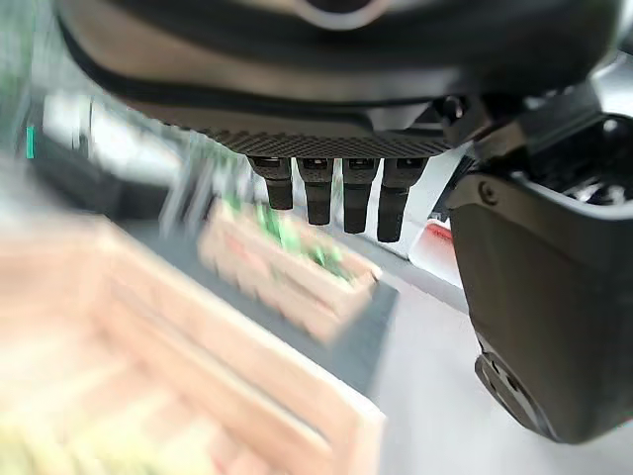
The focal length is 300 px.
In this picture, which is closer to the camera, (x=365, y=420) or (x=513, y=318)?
(x=513, y=318)

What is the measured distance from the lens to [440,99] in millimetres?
52

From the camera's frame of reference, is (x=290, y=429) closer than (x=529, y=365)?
No

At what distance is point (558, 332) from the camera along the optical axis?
61 millimetres

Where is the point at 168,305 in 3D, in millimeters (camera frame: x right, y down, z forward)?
(-219, 78, 399)

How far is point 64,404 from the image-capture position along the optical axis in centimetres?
32.5

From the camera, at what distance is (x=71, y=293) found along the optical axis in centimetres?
40.2

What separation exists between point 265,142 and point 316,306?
1.999 feet

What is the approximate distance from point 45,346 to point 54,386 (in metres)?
0.070

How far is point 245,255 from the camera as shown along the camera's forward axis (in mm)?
728

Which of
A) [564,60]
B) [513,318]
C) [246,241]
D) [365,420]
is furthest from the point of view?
[246,241]

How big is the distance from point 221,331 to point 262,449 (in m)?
0.152

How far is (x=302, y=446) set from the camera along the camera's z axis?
34.7 cm

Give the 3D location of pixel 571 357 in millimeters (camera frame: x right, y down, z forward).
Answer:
(49, 23, 61)

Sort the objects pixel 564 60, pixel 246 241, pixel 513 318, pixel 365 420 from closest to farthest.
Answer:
pixel 564 60 → pixel 513 318 → pixel 365 420 → pixel 246 241

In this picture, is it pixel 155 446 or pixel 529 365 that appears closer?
pixel 529 365

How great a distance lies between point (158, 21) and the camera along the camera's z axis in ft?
0.142

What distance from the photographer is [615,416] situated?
0.212ft

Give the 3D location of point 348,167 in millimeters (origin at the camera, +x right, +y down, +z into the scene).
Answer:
(7, -32, 123)

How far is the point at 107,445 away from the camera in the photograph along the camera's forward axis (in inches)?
10.68

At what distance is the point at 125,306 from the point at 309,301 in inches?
13.77

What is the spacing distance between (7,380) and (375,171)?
45.6 centimetres

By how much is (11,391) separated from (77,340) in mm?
101
